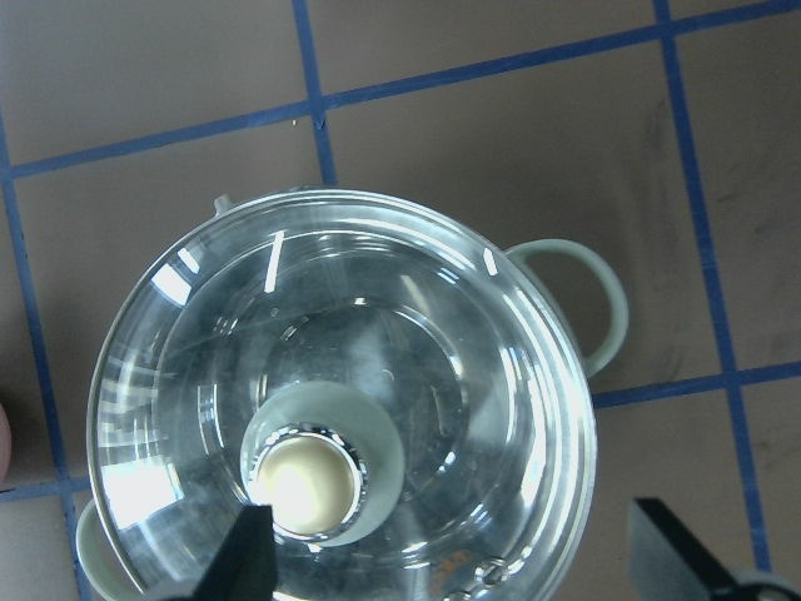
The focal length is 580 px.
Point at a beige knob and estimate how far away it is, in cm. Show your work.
Pixel: (307, 478)
Edges: (282, 441), (335, 526)
Size in pixels = sqrt((335 - 282)**2 + (526 - 441)**2) = 100 px
Real size ~ 4.1 cm
Distance from the camera = focal length * real size / size in pixels = 580 * 4.1 / 100 = 23.8 cm
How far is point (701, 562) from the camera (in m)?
0.114
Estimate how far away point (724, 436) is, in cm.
39.0
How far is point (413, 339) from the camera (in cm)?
34.0
